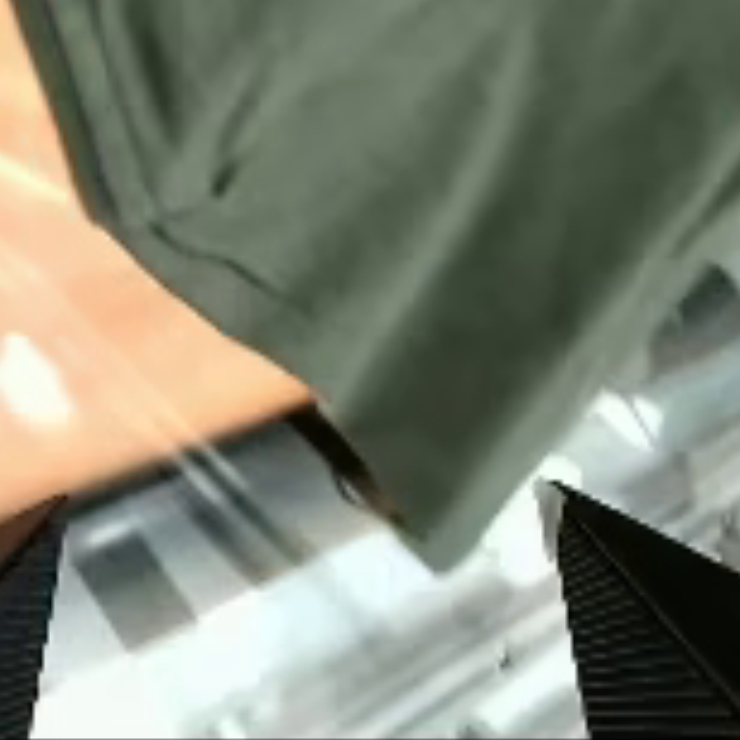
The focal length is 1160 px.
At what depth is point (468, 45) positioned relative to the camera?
0.27m

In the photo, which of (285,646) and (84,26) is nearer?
(84,26)

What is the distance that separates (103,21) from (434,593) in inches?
8.70

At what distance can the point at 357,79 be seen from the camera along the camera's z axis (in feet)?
0.81

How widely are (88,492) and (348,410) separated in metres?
0.08

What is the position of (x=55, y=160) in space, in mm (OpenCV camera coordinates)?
(-56, -38, 203)

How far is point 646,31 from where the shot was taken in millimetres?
310

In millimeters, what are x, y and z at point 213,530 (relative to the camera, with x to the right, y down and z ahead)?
(-39, 41, 289)

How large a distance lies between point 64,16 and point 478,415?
174mm

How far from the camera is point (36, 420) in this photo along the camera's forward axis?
0.770ft

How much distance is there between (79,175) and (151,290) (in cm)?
3.5

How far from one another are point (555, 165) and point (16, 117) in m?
0.16

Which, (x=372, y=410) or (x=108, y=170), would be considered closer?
(x=108, y=170)

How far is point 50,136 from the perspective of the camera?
0.20 m

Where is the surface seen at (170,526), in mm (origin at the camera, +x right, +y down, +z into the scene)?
(-48, 38, 279)

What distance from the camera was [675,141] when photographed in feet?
1.12

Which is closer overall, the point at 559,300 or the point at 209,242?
the point at 209,242

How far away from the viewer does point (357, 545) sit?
1.068ft

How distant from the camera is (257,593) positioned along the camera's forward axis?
30.4cm

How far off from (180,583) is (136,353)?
70mm

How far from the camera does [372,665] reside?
359mm
